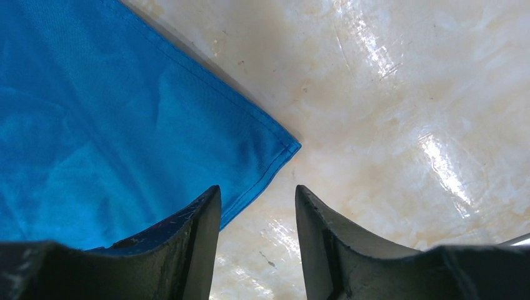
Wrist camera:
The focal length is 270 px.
how far do the fingers have to go forward to get to the cloth near [129, 131]
A. 1.0 centimeters
B. 1.8 centimeters
C. 3.4 centimeters
D. 6.4 centimeters
C

What is the lateral distance, with direction, from the gripper tips to the cloth near [129, 131]?
A. 7.8 centimeters to the right
B. 7.8 centimeters to the left
B

